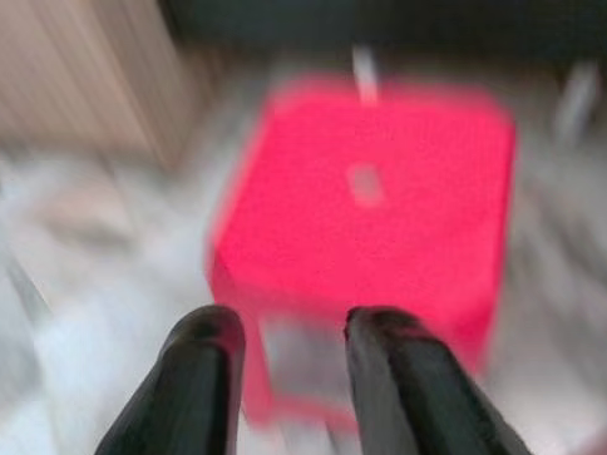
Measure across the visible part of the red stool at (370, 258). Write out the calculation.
True span: about 25.3 cm
Edge pixels: (212, 243), (500, 271)
Span in pixels = sqrt((500 - 212)^2 + (271 - 243)^2) = 289 px
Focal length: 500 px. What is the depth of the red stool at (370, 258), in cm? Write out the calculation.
Distance from the camera = focal length * true span / span in pixels = 500 * 25.3 / 289 = 43.8 cm
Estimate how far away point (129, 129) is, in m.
1.024
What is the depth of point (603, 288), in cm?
87.2
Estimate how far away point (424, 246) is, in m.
0.432
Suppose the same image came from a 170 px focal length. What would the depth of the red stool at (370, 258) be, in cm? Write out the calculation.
Distance from the camera = focal length * true span / span in pixels = 170 * 25.3 / 289 = 14.9 cm
